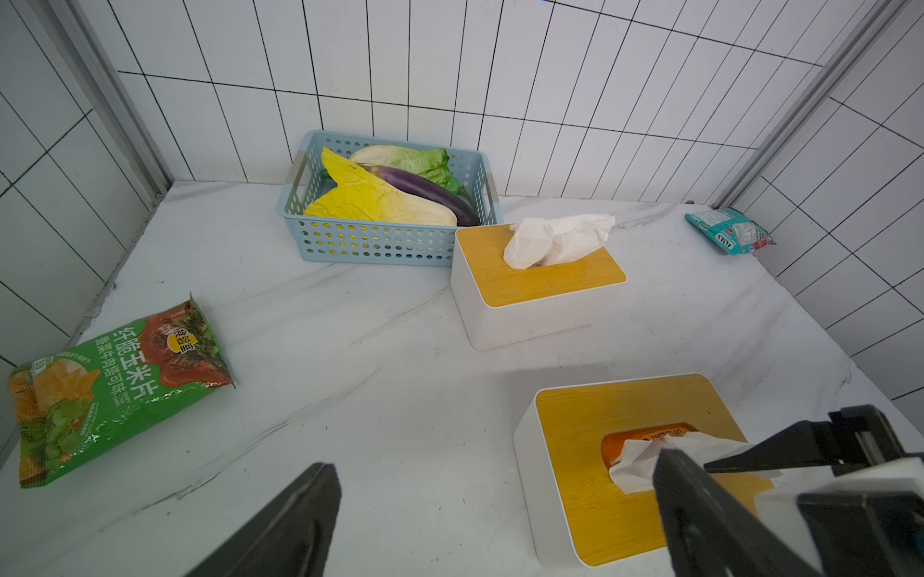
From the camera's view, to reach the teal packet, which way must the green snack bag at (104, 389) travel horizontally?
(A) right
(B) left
A
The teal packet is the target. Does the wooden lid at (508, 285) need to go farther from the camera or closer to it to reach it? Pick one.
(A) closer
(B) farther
B
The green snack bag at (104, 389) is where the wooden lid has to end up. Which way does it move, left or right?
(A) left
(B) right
A
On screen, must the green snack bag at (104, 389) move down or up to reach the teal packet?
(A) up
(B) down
A
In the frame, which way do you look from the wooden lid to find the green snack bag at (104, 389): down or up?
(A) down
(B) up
A
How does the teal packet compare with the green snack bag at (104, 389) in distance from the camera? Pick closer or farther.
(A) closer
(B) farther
B
